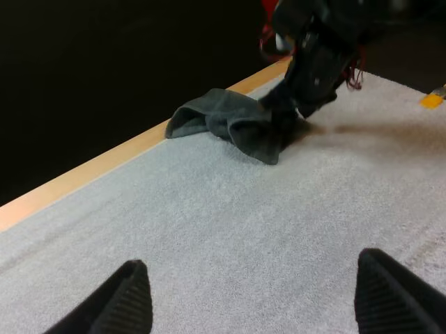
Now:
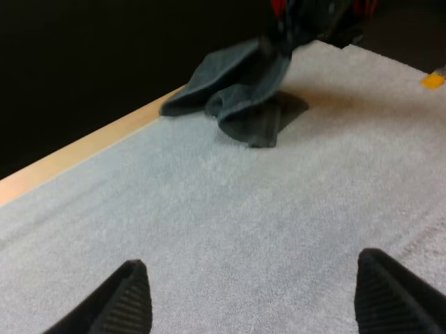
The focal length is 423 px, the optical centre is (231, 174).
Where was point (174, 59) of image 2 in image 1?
[181, 84]
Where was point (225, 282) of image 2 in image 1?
[229, 296]
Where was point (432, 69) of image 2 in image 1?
[431, 89]
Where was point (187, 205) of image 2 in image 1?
[192, 222]
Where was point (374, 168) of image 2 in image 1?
[375, 185]
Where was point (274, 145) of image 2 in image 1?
[277, 164]
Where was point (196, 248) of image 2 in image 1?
[201, 264]
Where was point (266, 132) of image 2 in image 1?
[268, 150]
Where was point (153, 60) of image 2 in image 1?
[160, 85]
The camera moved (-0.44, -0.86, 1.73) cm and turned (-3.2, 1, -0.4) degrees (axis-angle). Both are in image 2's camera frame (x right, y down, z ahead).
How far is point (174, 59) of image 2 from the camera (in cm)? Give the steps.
Match in image 1: (181, 84)
Lens distortion: small
Corrected for the turn = (181, 84) rotated by (3.2, -1, 0.4) degrees = (173, 58)
Disparity in x = 173 - 174 = -1 px, too small to triangulate
Depth ~ 116.2 cm
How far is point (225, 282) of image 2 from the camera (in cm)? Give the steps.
Match in image 1: (229, 296)
Lens distortion: small
Corrected for the turn = (229, 296) rotated by (3.2, -1, 0.4) degrees = (221, 271)
Disparity in y = 271 - 282 = -11 px
Pixels from centre = 271 - 174 = 97 px
Depth = (focal length * move down - pixels from centre * move ahead) / disparity = (423 * (-0.86) - 97 * 1.73) / (-11) = (-363.78 - 167.81) / (-11) = -531.59 / (-11) = 48.3 cm
